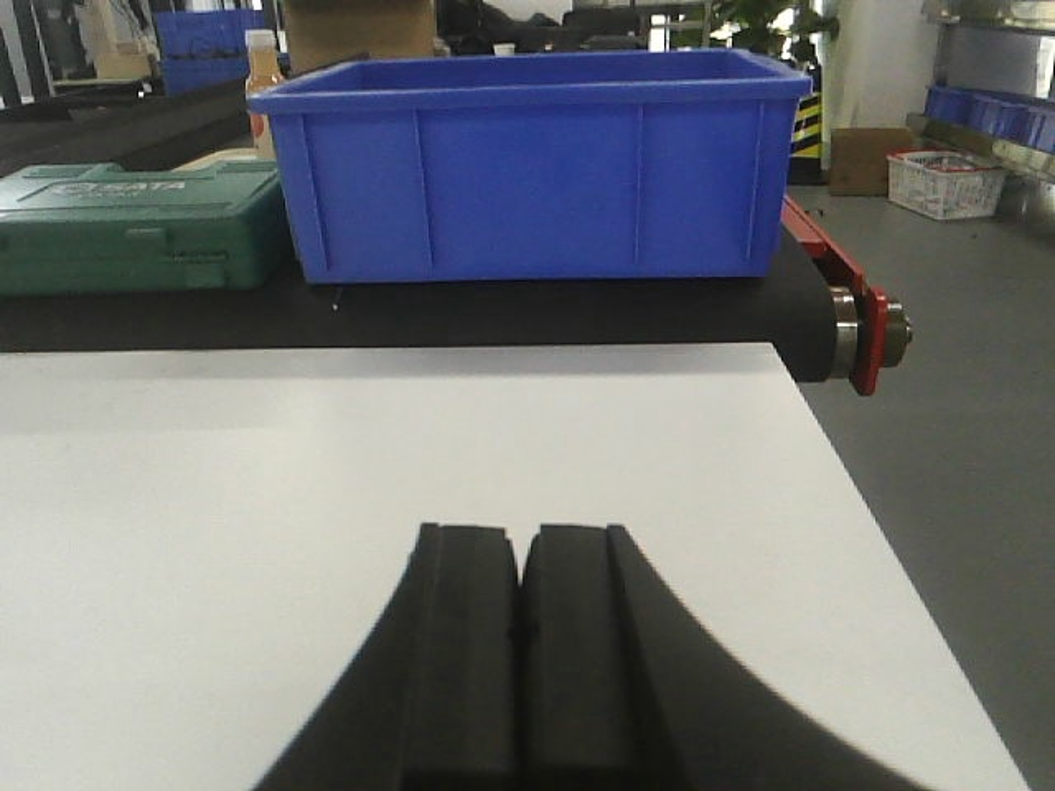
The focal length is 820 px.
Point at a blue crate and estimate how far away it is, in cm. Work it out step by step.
Location: (581, 163)
Endpoints: (280, 170), (786, 162)
Apparent span = √((786 − 280)² + (170 − 162)²) = 506 px
Real span ≈ 44.3 cm
Distance from the camera = focal length × real span ÷ apparent span = 820 × 44.3 ÷ 506 = 71.8 cm
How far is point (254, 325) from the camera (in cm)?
75.9
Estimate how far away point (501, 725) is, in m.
0.078
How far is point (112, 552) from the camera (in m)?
0.478
